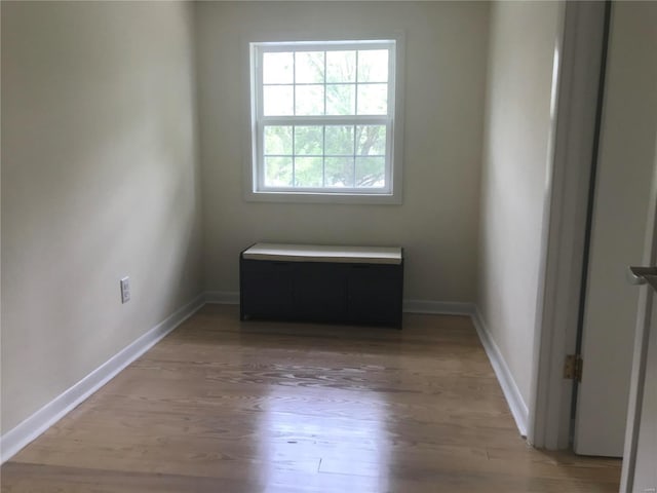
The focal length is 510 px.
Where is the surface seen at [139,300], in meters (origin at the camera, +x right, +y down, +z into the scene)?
(-1.07, 0.31, 2.91)

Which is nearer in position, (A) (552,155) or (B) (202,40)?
(A) (552,155)

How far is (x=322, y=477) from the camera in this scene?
181 centimetres

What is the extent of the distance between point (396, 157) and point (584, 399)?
211cm

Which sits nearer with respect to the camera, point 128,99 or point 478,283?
point 128,99

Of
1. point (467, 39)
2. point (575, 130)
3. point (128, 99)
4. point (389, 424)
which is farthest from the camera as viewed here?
point (467, 39)

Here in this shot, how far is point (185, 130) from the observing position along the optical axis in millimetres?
3477

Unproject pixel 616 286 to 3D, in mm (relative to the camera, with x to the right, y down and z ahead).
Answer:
(995, 137, 1778)

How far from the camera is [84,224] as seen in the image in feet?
7.66

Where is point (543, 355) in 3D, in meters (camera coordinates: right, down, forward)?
(0.81, 0.41, 1.93)

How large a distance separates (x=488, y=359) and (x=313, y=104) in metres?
2.10

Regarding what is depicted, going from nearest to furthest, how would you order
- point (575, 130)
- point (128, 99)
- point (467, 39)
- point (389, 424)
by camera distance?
point (575, 130)
point (389, 424)
point (128, 99)
point (467, 39)

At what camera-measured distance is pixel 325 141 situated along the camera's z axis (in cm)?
372

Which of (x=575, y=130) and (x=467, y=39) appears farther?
(x=467, y=39)

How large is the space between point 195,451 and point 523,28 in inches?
91.2

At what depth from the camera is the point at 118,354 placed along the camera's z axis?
2.70 m

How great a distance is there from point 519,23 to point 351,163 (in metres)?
1.55

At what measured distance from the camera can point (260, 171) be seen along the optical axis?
380cm

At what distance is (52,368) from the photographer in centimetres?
216

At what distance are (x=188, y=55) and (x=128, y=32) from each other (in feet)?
2.76

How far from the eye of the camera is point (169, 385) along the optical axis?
99.1 inches

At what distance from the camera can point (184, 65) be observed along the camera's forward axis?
3.41 meters

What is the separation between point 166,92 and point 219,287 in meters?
1.48
